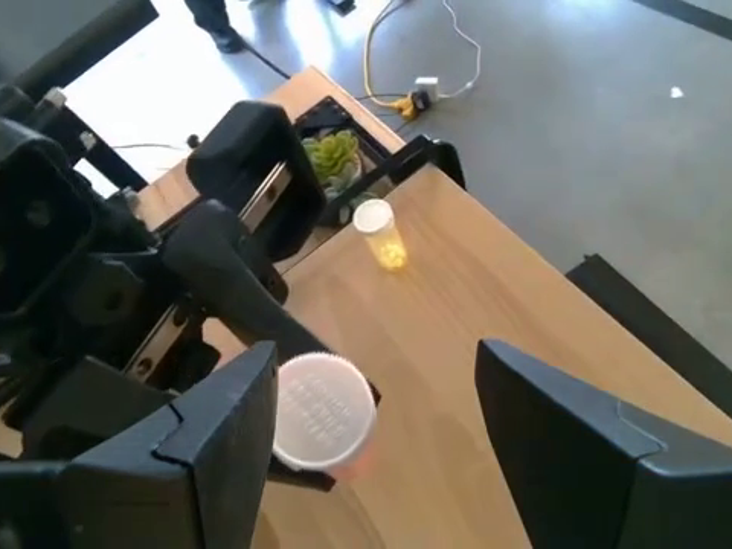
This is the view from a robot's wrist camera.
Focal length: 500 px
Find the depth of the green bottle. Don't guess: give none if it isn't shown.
none
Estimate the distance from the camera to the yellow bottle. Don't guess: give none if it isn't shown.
0.3 meters
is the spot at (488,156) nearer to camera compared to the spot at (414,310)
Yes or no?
no
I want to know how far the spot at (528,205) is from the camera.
1.5 meters
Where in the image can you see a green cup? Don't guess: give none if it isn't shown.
none
